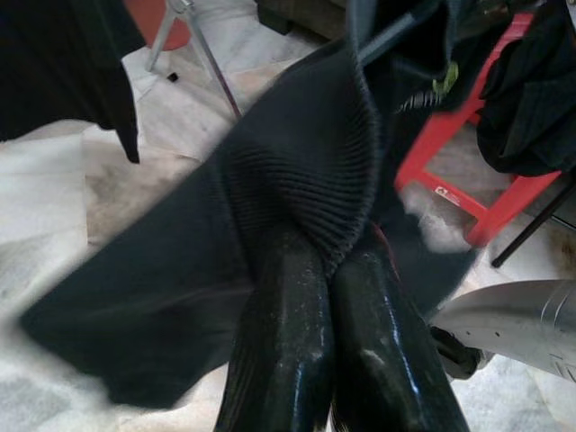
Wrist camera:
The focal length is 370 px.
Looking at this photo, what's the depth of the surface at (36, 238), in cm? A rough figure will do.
I'd estimate 86 cm.
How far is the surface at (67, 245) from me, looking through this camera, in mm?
About 860 mm.
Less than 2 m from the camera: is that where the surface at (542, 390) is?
Yes.
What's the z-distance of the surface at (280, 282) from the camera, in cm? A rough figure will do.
The depth is 6 cm.
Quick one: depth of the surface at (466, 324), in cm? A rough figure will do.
The camera is 45 cm from the surface at (466, 324).
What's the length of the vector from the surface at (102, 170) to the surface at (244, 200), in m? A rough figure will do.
My estimate is 1.00 m.
